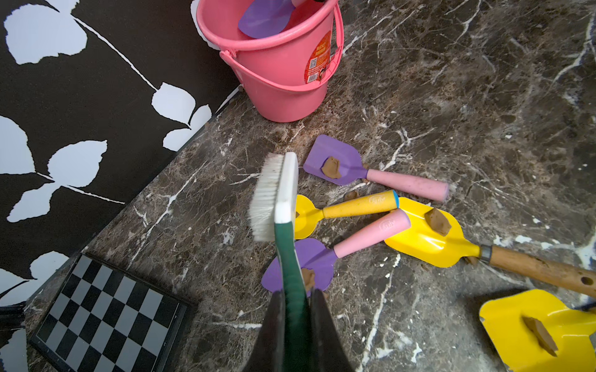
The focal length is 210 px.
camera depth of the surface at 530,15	14.8 inches
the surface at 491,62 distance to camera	14.2 inches
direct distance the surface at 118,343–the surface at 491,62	28.5 inches
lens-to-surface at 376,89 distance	15.7 inches
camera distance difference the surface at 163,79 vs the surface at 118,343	4.3 inches
